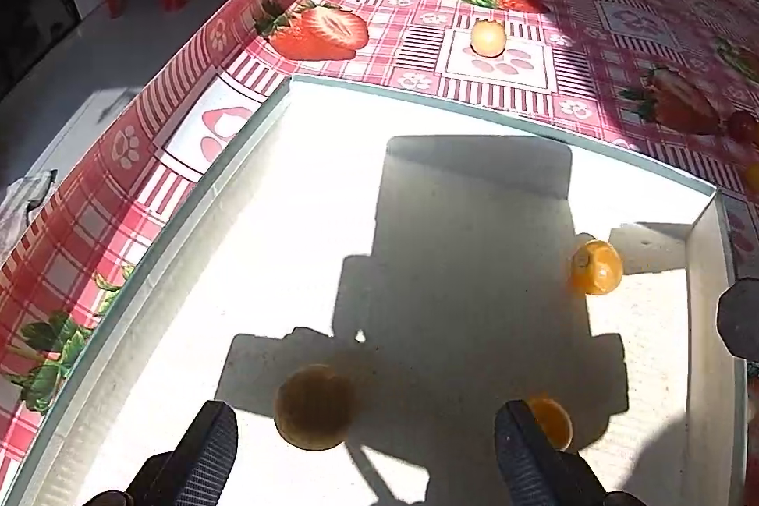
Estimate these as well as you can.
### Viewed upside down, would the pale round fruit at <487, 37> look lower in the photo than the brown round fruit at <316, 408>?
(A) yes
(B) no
(A) yes

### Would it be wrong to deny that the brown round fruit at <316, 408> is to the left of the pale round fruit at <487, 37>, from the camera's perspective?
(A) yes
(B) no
(A) yes

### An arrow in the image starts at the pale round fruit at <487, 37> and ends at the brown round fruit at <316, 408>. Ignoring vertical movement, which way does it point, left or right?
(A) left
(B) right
(A) left

